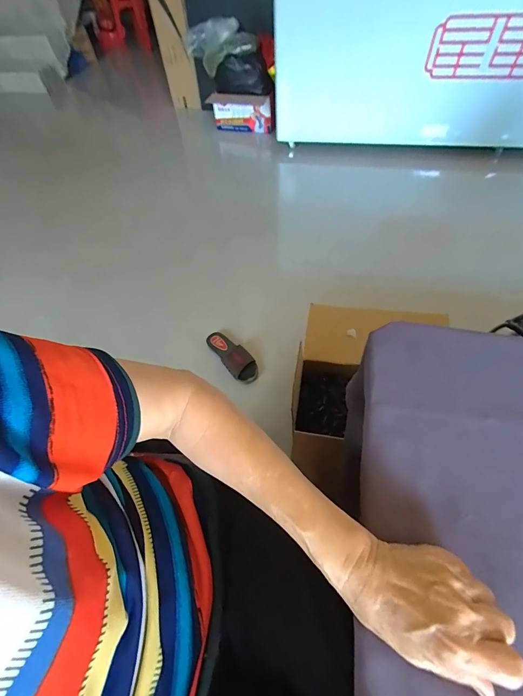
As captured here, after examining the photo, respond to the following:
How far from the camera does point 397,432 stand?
349 millimetres

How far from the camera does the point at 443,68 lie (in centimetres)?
156.9

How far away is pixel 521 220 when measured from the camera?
205.3cm

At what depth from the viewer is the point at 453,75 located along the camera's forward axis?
62.29 inches

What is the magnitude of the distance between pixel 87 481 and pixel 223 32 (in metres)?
2.607

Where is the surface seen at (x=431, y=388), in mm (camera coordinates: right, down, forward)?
(194, 46, 373)

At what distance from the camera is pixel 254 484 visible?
0.285 metres

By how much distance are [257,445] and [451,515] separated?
0.637 feet

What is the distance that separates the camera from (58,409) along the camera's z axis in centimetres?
18.9

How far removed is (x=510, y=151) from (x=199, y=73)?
2037 millimetres

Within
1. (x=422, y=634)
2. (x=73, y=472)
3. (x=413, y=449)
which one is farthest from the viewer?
(x=413, y=449)

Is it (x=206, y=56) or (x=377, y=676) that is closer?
(x=377, y=676)

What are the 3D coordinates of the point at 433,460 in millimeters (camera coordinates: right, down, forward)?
(174, 115, 333)

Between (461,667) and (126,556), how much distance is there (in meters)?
0.241

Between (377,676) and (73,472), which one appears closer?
(73,472)

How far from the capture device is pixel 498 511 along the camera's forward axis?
12.01 inches

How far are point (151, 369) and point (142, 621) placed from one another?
191mm

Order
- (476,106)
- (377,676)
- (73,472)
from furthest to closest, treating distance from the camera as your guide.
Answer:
(476,106), (377,676), (73,472)

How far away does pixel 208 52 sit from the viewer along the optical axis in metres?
2.108

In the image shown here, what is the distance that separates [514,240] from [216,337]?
2185mm

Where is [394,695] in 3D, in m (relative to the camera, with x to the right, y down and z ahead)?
(0.097, 0.254, 0.239)

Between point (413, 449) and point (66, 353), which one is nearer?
point (66, 353)

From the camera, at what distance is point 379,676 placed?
0.809 feet
